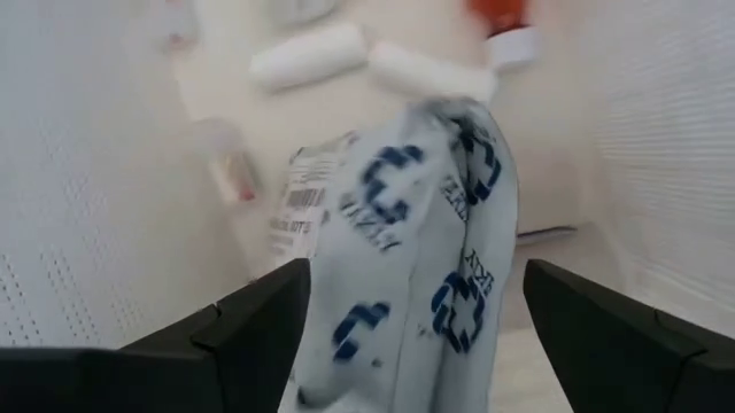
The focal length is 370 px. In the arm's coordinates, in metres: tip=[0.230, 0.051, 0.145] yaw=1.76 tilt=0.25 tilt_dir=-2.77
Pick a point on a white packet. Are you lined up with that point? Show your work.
White packet: pixel (345, 252)
Where the gripper would land: (405, 274)
Gap right in the picture ≈ -0.018 m
Gap up in the picture ≈ 0.006 m
Picture right, in the arm's axes = (cos(yaw), sin(yaw)) = (cos(1.76), sin(1.76)) = (-0.188, 0.982)
Picture up, in the arm's axes = (-sin(yaw), cos(yaw)) = (-0.982, -0.188)
Move = gap right * picture right + gap up * picture up = -0.018 * (-0.188, 0.982) + 0.006 * (-0.982, -0.188) = (-0.003, -0.019) m
New position = tip + move = (0.230, 0.051) + (-0.003, -0.019) = (0.227, 0.032) m
Length of the move = sqrt((-0.003)^2 + (-0.019)^2) = 0.019 m
Lined up (within 0.02 m)? 0.019 < 0.02, so yes
